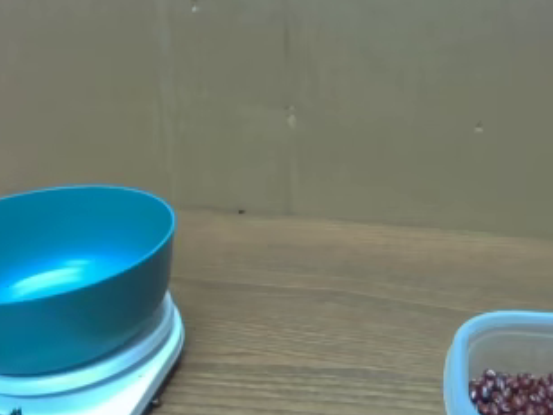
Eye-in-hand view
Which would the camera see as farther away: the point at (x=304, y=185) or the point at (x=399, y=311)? Ranking the point at (x=304, y=185) and the point at (x=399, y=311) by depth, the farther comes out as the point at (x=304, y=185).
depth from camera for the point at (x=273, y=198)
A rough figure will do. In this image, the depth of the point at (x=273, y=198) is roughly 66 cm.
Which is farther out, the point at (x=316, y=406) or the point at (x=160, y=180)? Of the point at (x=316, y=406) and the point at (x=160, y=180), the one farther from the camera is the point at (x=160, y=180).
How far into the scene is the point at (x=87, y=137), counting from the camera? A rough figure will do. From the lens, the point at (x=87, y=137) is about 70 cm away.
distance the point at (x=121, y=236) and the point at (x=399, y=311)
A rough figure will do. The vector from the point at (x=121, y=236) to the point at (x=399, y=311) has a length of 23 cm.
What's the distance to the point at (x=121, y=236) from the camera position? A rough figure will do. The depth of the point at (x=121, y=236) is 45 cm.
